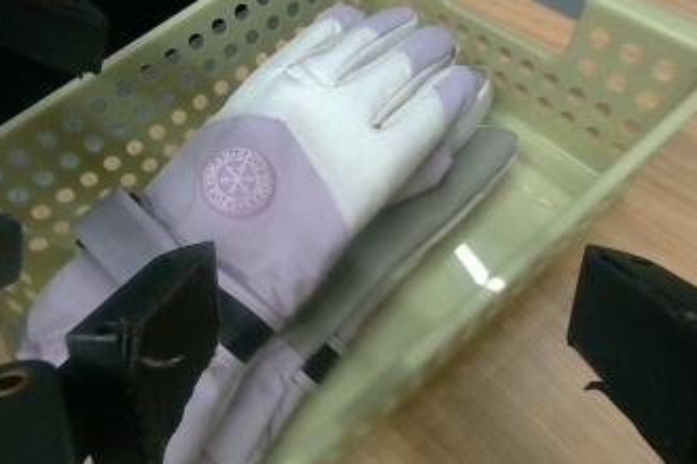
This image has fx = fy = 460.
left or right: which way does the basket near (594, 102) go to reach the round badge?

Left

Image-space vertical direction needed to move the basket near (594, 102) onto the round badge: up or down?

Down

Is the round badge narrow enough to grasp if the fingers open to 60 millimetres? Write 1 for yes and 0 for no.

1

